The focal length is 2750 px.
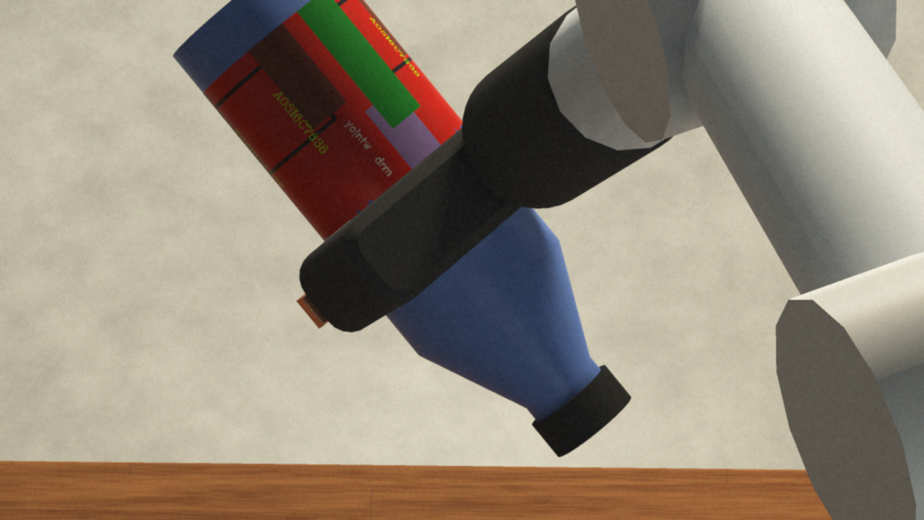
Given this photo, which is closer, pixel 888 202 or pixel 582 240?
pixel 888 202

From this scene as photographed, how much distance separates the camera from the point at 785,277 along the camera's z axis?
2.26 meters

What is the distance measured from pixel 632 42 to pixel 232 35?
0.24m

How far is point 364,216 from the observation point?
75.0 centimetres

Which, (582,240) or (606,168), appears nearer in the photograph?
(606,168)

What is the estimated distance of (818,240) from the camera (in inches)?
20.83

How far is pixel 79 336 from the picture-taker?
2.22 meters

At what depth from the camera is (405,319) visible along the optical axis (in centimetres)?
85.1

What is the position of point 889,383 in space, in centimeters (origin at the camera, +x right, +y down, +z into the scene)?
(7.3, 2.1, 47.3)

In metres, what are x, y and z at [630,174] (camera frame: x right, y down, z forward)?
(0.142, -0.072, 2.323)

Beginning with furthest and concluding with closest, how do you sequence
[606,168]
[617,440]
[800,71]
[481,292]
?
[617,440] > [481,292] > [606,168] > [800,71]

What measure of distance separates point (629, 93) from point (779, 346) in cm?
13.5

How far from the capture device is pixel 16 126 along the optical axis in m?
2.35

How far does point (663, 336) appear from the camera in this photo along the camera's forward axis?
222.1 cm

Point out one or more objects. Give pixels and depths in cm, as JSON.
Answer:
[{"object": "bottle", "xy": [356, 144], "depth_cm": 83.5}]

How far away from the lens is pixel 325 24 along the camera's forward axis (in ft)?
2.75

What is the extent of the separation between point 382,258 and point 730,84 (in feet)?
0.62

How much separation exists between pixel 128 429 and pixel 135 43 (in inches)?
16.05
